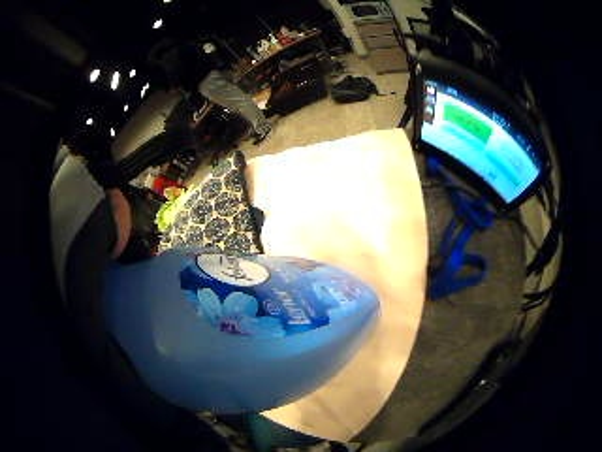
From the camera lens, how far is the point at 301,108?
3.911ft

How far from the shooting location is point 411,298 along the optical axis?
85mm

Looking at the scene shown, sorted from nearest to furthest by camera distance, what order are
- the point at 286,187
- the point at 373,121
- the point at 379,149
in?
1. the point at 379,149
2. the point at 286,187
3. the point at 373,121

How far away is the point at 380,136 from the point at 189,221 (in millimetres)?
287

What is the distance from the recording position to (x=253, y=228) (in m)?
0.187

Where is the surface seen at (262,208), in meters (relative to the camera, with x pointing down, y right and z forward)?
(-0.014, -0.061, 0.198)

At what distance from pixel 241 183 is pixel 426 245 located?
0.797 ft

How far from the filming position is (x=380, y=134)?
143 millimetres

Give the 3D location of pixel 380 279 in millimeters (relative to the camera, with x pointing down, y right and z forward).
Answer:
(51, 62, 102)

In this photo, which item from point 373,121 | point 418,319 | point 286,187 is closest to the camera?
point 418,319

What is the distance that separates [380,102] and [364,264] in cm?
128.3

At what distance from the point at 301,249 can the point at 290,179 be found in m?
0.097

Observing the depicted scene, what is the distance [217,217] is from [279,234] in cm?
9.9

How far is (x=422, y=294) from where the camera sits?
0.267ft

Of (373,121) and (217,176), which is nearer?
(217,176)

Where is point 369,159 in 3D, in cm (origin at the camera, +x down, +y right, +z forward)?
(-6.4, 7.0, 14.1)

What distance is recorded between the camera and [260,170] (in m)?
0.233

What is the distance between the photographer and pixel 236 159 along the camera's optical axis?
0.707 feet

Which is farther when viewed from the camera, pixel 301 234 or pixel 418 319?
pixel 301 234

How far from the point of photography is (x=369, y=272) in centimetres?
10.8

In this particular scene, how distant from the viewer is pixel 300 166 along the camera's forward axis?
193 millimetres

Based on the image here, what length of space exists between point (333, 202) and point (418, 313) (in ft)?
0.426
